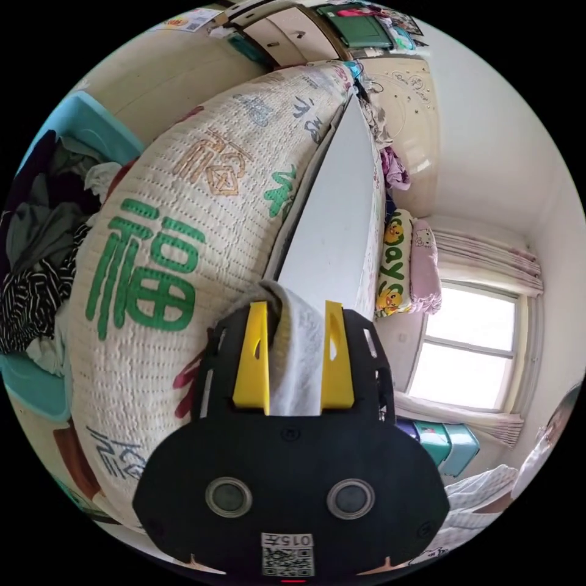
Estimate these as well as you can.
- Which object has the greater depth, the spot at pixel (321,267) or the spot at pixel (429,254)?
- the spot at pixel (429,254)
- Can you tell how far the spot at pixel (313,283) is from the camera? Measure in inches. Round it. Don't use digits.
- eleven inches
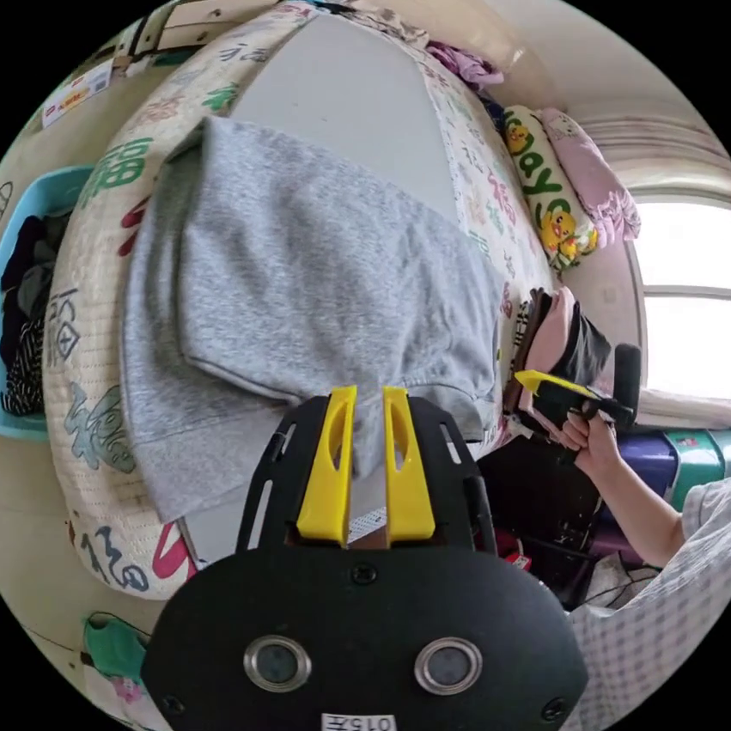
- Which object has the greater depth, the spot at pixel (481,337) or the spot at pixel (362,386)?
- the spot at pixel (481,337)
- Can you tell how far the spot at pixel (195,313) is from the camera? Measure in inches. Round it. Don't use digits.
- six inches
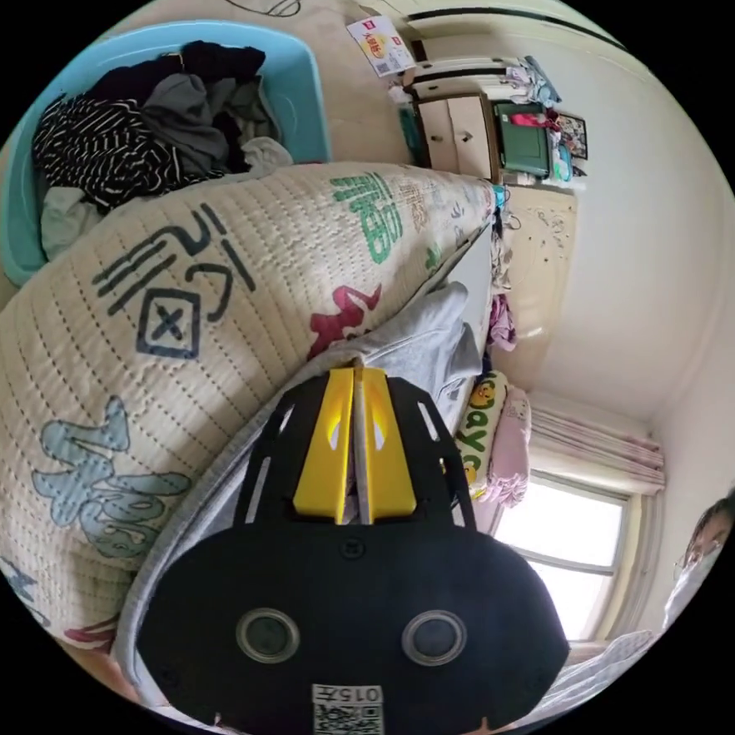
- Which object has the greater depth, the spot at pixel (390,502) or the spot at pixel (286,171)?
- the spot at pixel (286,171)
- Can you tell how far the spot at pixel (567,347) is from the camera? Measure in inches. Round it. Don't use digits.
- sixty-eight inches
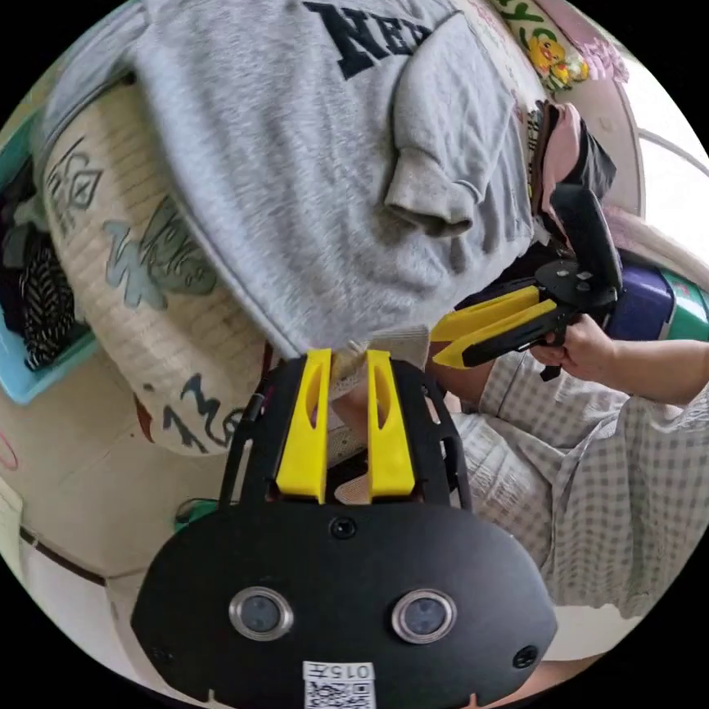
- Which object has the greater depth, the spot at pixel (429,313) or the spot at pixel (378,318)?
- the spot at pixel (429,313)
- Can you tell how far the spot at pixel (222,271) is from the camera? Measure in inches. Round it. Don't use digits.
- five inches
